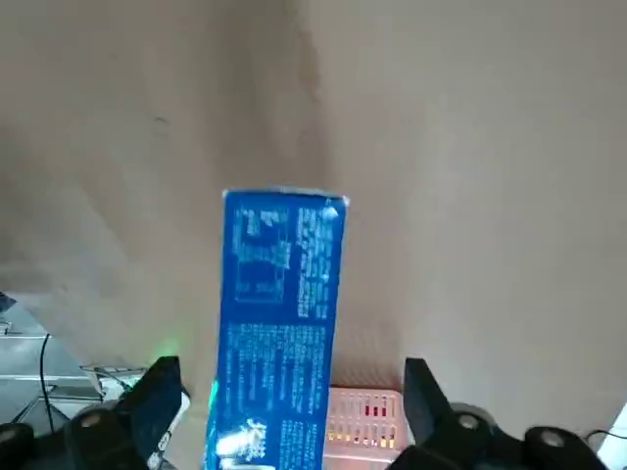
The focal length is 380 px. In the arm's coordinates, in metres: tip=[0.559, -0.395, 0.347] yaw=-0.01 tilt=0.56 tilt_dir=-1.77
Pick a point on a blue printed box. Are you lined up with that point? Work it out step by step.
Blue printed box: at (281, 250)
Going straight down, the gripper lands at: (313, 271)
Offset right in the image ≈ -0.017 m
Offset up in the image ≈ 0.010 m
Image right, in the arm's axes = (cos(yaw), sin(yaw)) = (cos(-0.01), sin(-0.01)) = (1.000, -0.010)
Image up, in the arm's axes = (-sin(yaw), cos(yaw)) = (0.010, 1.000)
Move = offset right * image right + offset up * image up = -0.017 * (1.000, -0.010) + 0.010 * (0.010, 1.000) = (-0.017, 0.010) m
Goal = tip + move = (0.559, -0.395) + (-0.017, 0.010) = (0.542, -0.385) m
Distance to move = sqrt((-0.017)^2 + 0.010^2) = 0.01972 m
Lined up (within 0.02 m)? 0.01972 < 0.02, so yes
